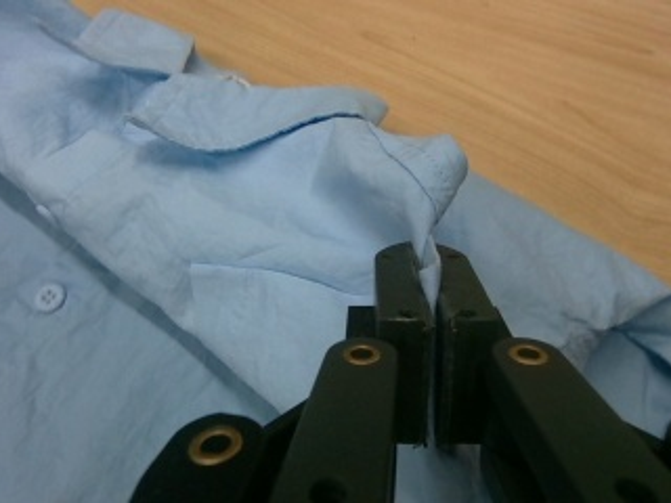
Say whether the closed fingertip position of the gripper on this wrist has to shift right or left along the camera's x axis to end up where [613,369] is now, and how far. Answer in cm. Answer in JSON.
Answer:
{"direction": "right", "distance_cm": 6.5}

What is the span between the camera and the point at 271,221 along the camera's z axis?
0.532 feet

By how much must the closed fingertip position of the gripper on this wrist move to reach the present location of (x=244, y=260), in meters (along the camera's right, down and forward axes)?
(-0.050, -0.003, 0.047)

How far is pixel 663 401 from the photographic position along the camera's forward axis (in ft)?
0.398

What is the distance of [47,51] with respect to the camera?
21.0cm

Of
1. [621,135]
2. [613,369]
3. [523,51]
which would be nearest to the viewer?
[613,369]

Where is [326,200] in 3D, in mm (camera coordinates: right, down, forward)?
(-3, -17, 152)

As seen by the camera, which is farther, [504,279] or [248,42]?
[248,42]

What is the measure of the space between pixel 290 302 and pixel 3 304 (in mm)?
127

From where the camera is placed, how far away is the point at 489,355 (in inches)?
2.73

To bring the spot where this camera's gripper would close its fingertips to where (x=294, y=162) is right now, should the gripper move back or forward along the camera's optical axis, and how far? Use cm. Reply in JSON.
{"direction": "forward", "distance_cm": 5.4}

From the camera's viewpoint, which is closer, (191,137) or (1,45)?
(191,137)

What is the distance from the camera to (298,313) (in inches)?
5.56

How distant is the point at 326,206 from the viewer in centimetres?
15.2

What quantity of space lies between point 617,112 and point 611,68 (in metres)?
0.032

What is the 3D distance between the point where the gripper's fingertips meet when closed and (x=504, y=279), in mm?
49

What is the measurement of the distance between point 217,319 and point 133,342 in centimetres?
4.5

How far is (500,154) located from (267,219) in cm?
10.8

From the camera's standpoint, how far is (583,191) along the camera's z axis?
0.182 meters

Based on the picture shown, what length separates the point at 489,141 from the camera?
203mm

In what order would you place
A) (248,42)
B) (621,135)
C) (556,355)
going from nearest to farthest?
(556,355)
(621,135)
(248,42)

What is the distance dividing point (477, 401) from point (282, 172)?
11.3 cm

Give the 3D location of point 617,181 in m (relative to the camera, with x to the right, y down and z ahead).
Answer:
(0.120, -0.030, 0.182)

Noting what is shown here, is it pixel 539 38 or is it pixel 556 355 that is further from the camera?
pixel 539 38

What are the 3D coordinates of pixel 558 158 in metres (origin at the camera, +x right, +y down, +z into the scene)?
(0.099, -0.041, 0.193)

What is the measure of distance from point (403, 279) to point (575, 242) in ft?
0.311

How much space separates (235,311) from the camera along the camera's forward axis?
0.151 meters
